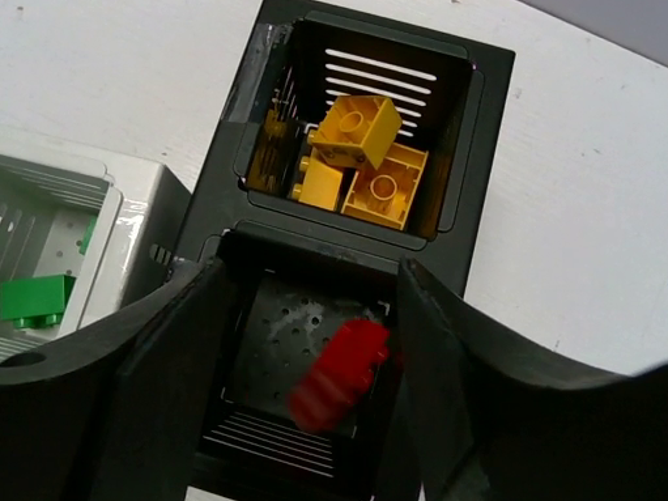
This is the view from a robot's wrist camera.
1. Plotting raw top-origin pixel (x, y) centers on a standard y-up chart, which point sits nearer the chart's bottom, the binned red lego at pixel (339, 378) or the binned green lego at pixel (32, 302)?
The binned green lego.
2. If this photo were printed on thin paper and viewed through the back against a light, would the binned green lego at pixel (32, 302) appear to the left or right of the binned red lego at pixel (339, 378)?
Right.
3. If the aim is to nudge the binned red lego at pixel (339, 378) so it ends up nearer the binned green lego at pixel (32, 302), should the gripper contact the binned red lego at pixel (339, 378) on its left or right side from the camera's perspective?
Right.
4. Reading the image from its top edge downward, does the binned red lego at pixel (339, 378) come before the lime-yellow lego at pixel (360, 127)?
No.
